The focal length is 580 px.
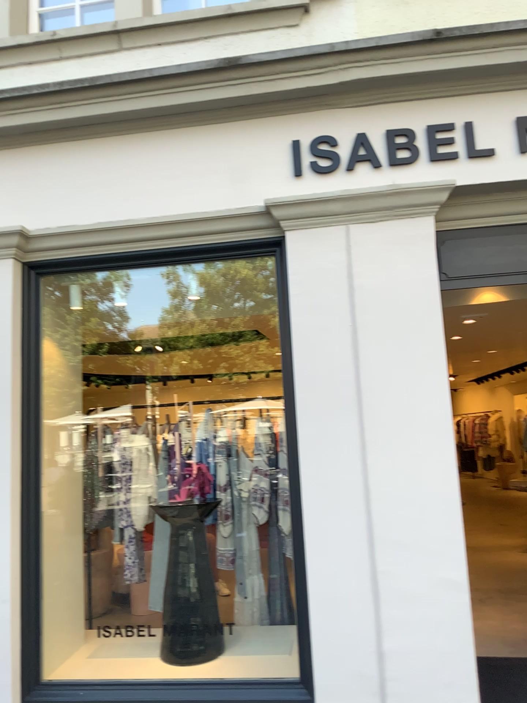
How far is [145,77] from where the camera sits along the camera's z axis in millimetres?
2830

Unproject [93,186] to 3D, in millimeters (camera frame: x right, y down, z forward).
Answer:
(-880, -836, 3004)

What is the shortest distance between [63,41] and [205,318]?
1.79 m

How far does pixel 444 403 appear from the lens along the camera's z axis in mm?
2668

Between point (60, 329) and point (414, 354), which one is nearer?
point (414, 354)

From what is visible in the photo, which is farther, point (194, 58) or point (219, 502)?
point (219, 502)

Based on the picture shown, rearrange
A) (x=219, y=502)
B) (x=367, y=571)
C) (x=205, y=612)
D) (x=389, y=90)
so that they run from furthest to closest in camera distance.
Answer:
1. (x=219, y=502)
2. (x=205, y=612)
3. (x=389, y=90)
4. (x=367, y=571)

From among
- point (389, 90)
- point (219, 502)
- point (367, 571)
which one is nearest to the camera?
point (367, 571)

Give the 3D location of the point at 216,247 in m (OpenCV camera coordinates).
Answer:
(-0.24, -0.52, 2.95)

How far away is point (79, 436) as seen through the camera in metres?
3.71

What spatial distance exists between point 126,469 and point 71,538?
0.59m

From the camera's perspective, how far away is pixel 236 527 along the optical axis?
382 centimetres

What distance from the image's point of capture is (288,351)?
285 centimetres

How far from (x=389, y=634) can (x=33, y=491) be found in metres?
1.82

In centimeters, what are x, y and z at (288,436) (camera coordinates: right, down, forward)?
(11, 42, 281)

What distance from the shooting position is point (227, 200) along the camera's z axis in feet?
9.51

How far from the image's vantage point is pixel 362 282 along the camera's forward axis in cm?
277

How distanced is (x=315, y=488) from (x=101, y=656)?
1.58 meters

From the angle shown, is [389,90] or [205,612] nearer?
[389,90]

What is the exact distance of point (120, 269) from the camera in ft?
10.2

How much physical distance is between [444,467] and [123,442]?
217 cm

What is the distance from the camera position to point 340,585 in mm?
2588

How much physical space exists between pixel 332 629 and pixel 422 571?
0.47 m
